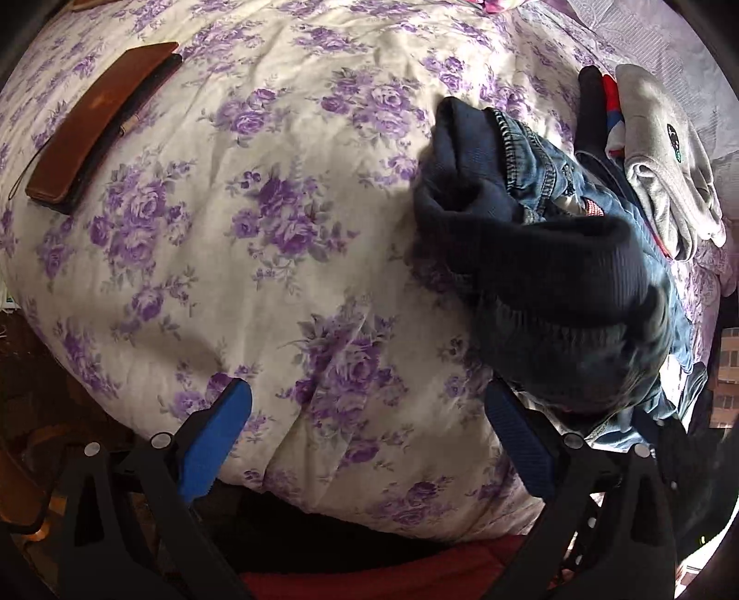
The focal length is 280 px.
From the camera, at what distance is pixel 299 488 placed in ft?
0.448

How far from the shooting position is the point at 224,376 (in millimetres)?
123

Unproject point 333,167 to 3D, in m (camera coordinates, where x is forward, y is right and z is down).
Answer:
(0.141, -0.018, -0.073)

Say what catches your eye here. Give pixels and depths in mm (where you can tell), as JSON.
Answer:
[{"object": "bed", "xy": [276, 276], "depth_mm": 132}, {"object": "dark garment", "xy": [545, 276]}]

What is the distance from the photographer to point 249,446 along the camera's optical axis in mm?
128

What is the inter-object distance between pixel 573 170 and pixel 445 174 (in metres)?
0.144

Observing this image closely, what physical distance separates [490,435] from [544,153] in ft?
0.687

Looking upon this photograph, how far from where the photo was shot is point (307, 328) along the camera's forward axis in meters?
0.136

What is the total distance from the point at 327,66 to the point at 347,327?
7.37 inches

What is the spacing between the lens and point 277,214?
133mm

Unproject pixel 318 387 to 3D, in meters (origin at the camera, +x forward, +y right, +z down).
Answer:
(0.138, -0.024, 0.043)

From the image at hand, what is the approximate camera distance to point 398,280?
150 millimetres

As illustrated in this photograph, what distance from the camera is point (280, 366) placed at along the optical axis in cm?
13.2

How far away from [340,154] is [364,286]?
7.5 centimetres

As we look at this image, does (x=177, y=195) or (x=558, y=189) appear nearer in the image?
(x=177, y=195)

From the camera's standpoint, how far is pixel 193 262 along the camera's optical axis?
0.122 metres

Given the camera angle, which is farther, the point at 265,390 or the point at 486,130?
the point at 486,130
